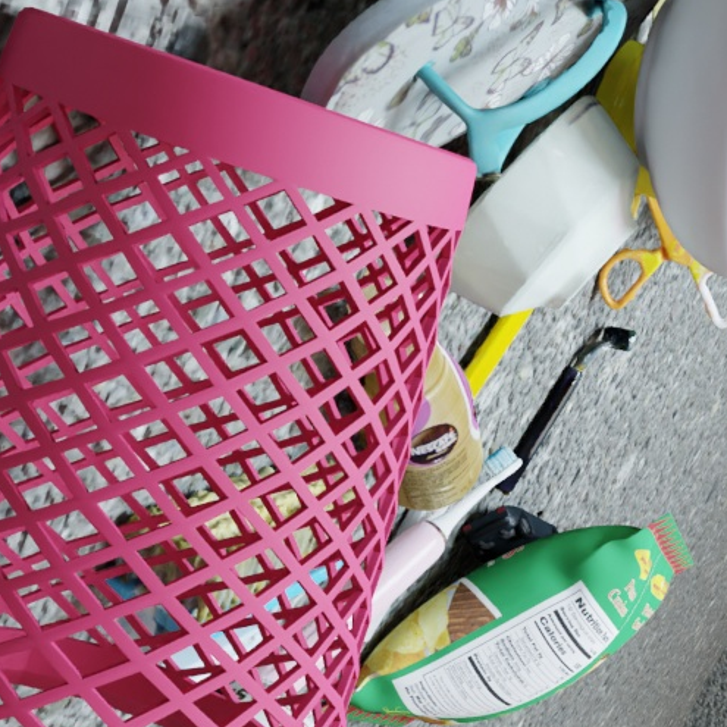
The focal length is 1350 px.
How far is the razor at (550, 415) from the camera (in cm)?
93.4
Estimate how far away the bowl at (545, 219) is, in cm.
64.0
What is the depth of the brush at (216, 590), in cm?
58.9
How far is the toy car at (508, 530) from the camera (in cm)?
95.1
